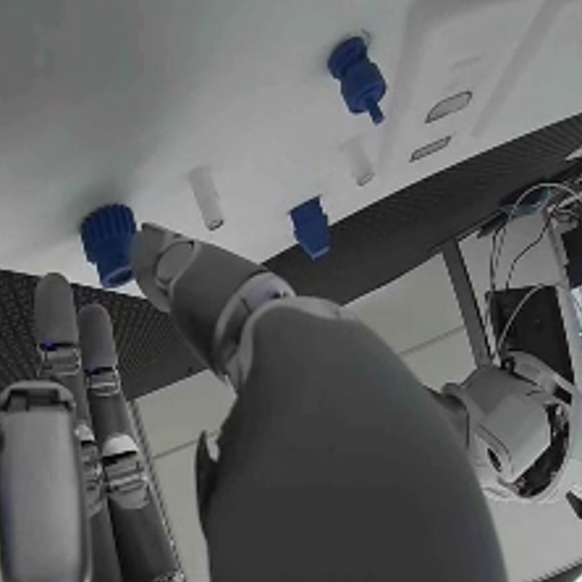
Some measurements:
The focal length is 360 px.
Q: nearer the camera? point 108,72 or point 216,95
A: Point 108,72
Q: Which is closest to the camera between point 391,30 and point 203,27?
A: Point 203,27
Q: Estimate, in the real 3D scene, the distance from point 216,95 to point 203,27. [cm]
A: 2.6 cm
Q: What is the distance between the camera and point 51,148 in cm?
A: 8.8 cm
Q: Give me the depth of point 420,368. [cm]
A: 142.7 cm
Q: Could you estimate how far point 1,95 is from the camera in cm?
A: 6.4 cm
